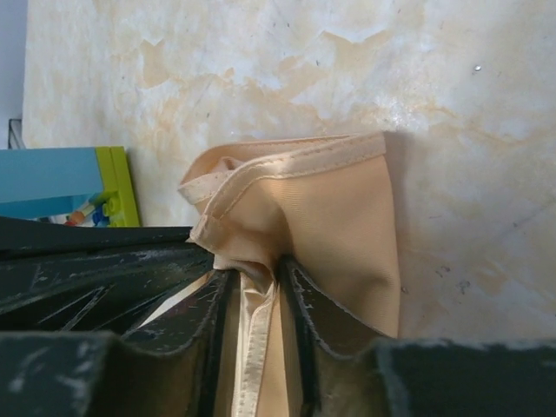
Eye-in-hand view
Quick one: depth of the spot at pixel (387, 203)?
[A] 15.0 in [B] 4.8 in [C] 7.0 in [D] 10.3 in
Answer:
[B] 4.8 in
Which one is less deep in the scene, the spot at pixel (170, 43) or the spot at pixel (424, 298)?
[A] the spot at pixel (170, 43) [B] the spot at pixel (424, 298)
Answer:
[B] the spot at pixel (424, 298)
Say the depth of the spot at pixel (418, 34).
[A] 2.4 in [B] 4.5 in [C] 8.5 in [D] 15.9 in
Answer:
[B] 4.5 in
